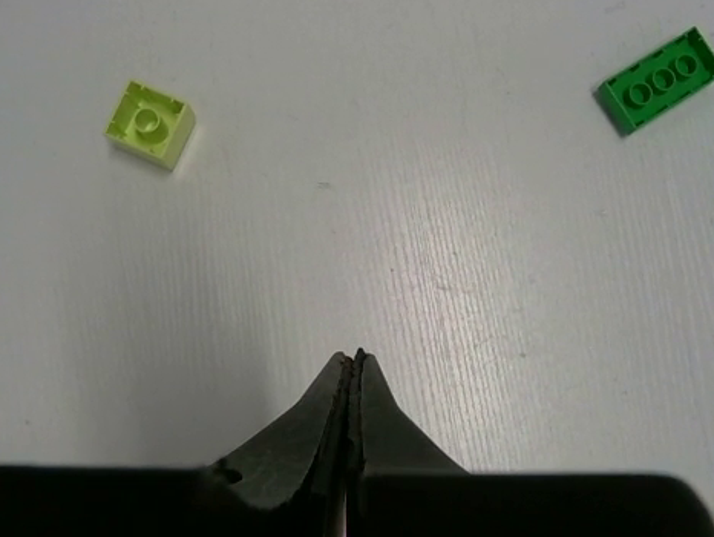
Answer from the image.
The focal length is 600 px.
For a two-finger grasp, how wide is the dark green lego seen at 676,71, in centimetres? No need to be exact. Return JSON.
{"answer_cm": 3}

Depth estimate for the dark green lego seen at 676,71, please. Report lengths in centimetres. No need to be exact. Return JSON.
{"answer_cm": 33}

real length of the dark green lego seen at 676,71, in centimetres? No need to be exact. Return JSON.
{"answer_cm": 7}

